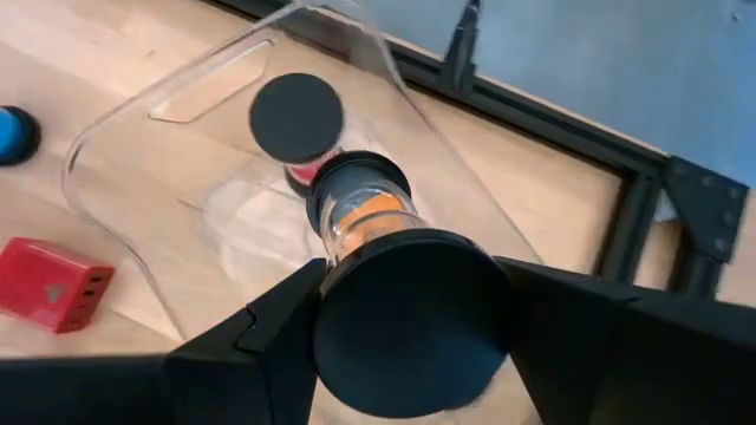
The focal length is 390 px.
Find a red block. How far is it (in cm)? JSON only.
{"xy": [53, 279], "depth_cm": 24.2}
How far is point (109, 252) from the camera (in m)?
0.272
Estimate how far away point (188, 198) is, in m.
0.280
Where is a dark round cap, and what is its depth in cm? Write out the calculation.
Location: (295, 110)
Opposite edges: (249, 118), (343, 118)
Apparent size = 343 - 249 = 94 px
True size: about 4.6 cm
Distance = focal length * true size / apparent size = 390 * 4.6 / 94 = 19.1 cm
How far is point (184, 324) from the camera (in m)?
0.264
